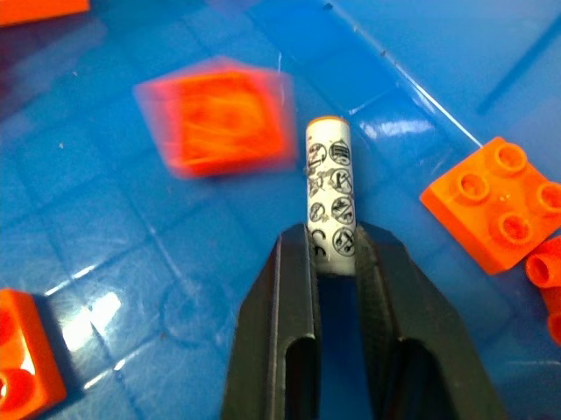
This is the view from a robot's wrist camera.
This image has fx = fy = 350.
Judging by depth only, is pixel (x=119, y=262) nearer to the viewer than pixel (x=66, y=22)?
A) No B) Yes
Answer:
B
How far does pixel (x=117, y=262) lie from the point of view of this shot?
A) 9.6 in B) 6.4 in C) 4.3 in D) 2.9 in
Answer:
C
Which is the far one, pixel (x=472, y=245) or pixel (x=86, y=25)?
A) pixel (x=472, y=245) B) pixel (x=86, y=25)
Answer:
B
